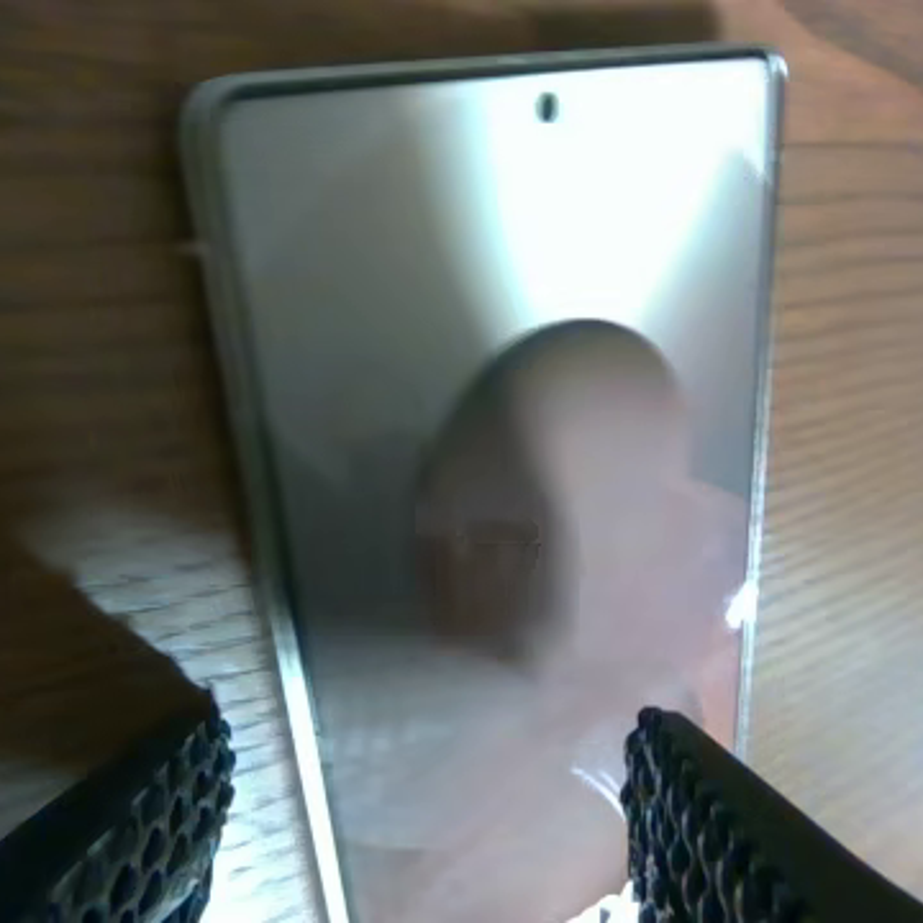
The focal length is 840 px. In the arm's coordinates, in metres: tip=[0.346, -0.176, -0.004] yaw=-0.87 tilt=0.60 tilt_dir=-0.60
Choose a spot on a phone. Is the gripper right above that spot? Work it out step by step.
Phone: pixel (485, 221)
Going straight down, the gripper lands at: (376, 720)
Error right in the picture ≈ 0.013 m
Error up in the picture ≈ 0.059 m
Picture right, in the arm's axes = (cos(yaw), sin(yaw)) = (cos(-0.87), sin(-0.87)) = (0.645, -0.764)
Picture up, in the arm's axes = (-sin(yaw), cos(yaw)) = (0.764, 0.645)
Move = error right × picture right + error up × picture up = 0.013 × (0.645, -0.764) + 0.059 × (0.764, 0.645) = (0.053, 0.028) m
Target = tip + move = (0.346, -0.176) + (0.053, 0.028) = (0.399, -0.148) m
Distance to move = √(0.053² + 0.028²) = 0.060 m
Lined up (within 0.02 m)? 0.060 ≥ 0.02, so no
